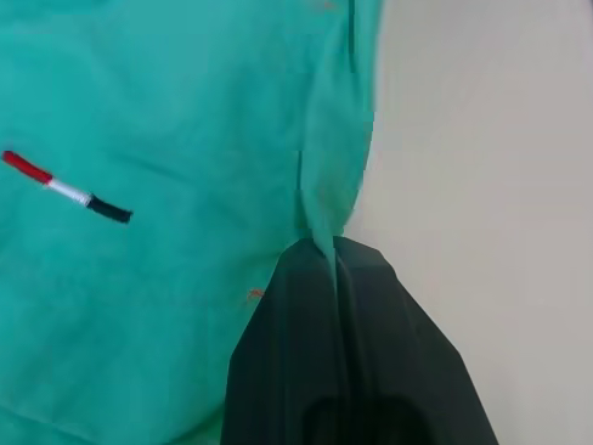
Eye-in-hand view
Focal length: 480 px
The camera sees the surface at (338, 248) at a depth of 83 mm.
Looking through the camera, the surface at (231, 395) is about 63 mm away.
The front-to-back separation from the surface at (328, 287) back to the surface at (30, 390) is 59 mm.
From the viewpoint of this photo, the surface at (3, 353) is 138 mm away.
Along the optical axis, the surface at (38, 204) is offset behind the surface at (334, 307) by 83 mm.
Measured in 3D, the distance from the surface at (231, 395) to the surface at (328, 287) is 22 mm.
